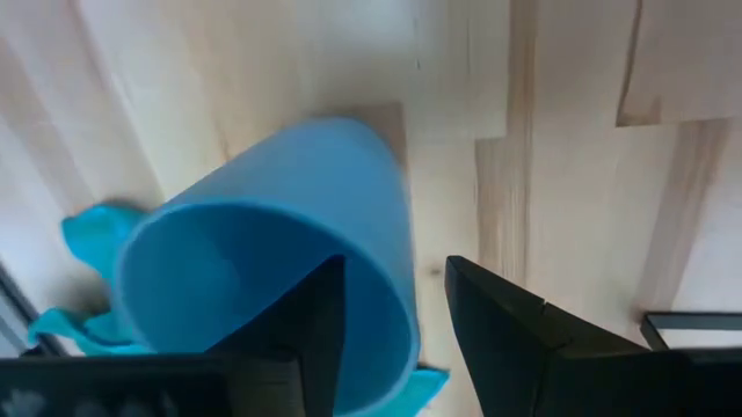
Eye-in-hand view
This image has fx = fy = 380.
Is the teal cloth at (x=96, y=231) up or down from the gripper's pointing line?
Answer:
down
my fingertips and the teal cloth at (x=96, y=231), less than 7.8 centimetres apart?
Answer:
no
